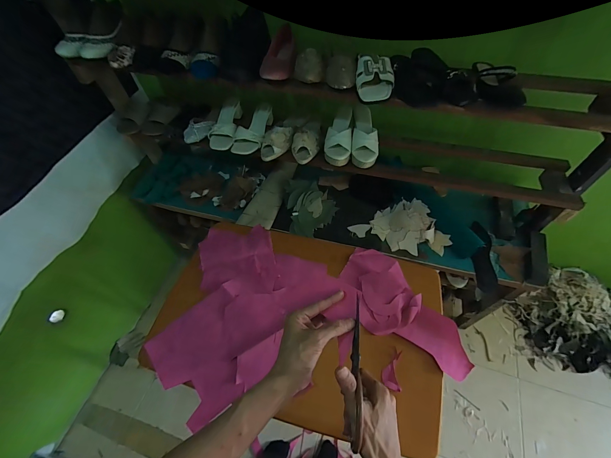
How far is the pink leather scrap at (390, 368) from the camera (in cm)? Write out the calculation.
Opposite edges: (394, 349), (394, 391)
True size parallel to the image plane ≈ 10.4 cm
Size in pixels = 391 - 349 = 42 px
Focal length ≈ 280 px
Distance = focal length × true size / size in pixels = 280 × 10.4 / 42 = 69.3 cm
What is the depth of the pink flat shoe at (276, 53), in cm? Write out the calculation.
Opposite edges: (288, 24), (267, 80)
True size parallel to the image plane ≈ 16.1 cm
Size in pixels = √((288 - 267)² + (80 - 24)²) = 60 px
Distance = focal length × true size / size in pixels = 280 × 16.1 / 60 = 75.1 cm
